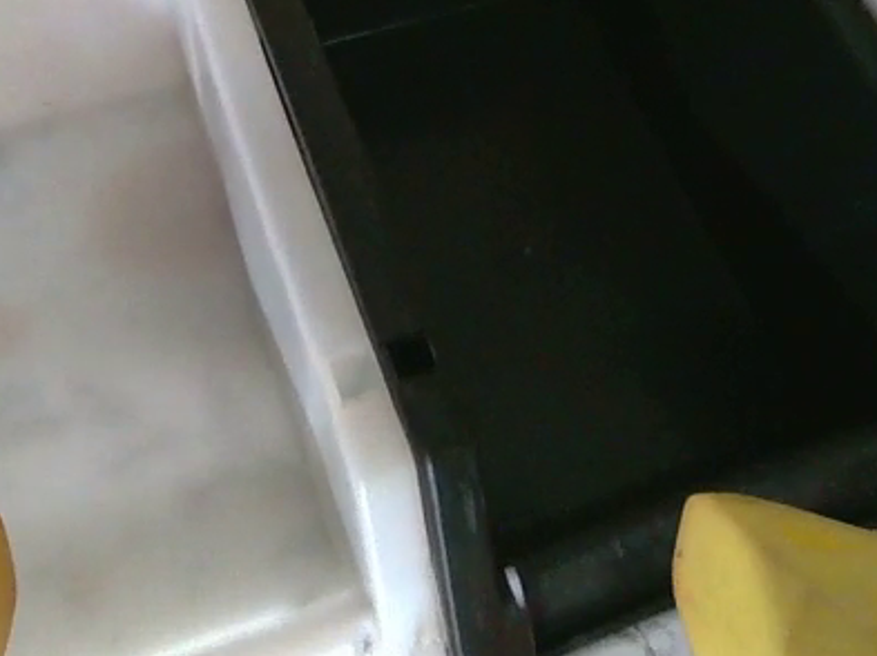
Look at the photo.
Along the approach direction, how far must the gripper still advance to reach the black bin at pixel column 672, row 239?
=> 0.141 metres
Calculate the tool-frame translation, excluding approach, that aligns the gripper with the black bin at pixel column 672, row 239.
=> Right: 0.091 metres, down: 0.033 metres
